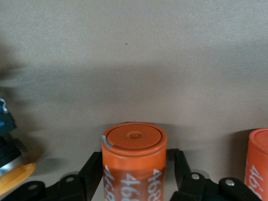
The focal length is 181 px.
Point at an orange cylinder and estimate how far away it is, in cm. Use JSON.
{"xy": [134, 157], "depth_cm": 11.0}
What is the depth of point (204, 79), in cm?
13.8
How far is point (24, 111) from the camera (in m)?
0.15
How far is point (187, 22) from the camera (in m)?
0.13
